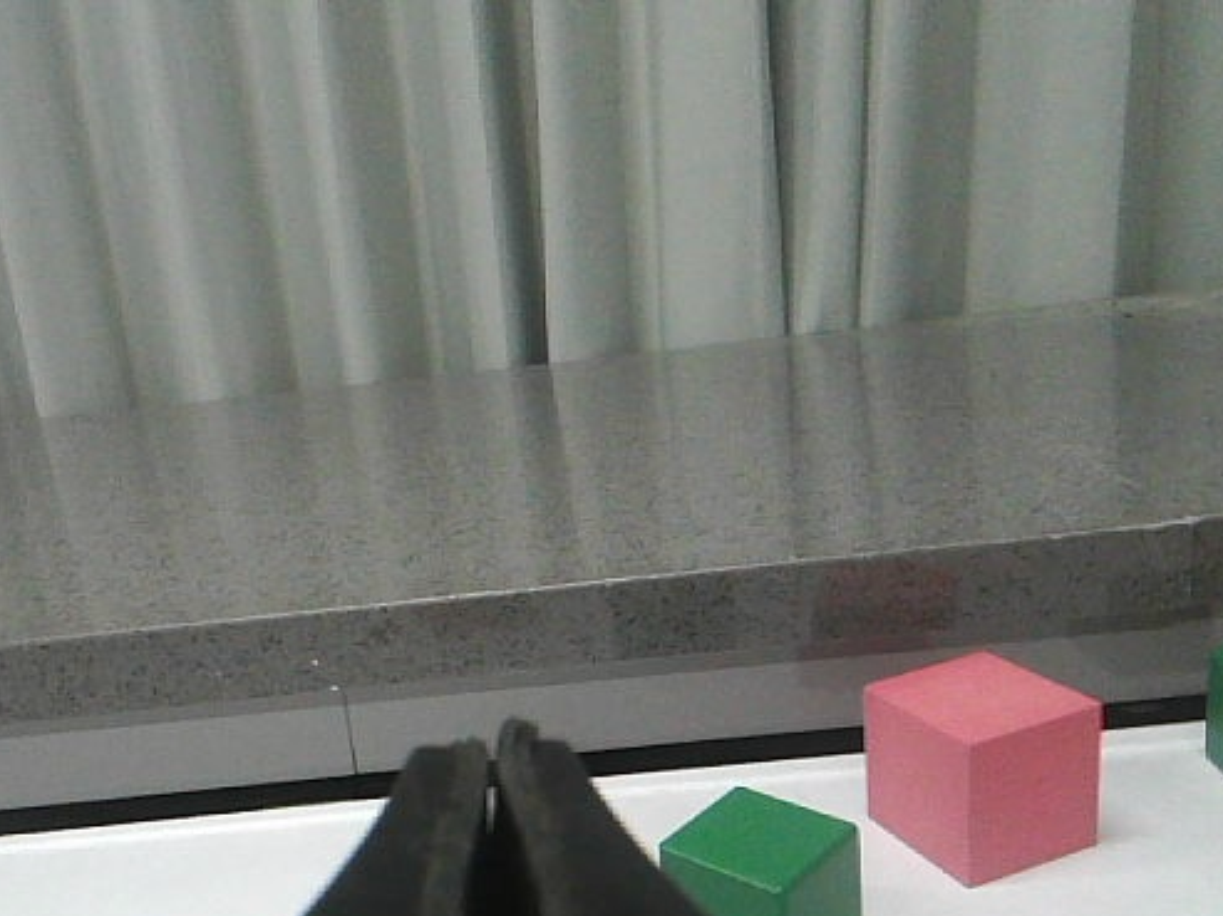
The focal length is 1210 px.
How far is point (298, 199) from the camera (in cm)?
112.3
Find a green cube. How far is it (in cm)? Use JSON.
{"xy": [770, 867], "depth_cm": 40.2}
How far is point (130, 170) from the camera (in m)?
1.103
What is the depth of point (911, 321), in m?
1.123
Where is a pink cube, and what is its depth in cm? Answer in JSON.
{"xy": [978, 743], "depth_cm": 44.4}
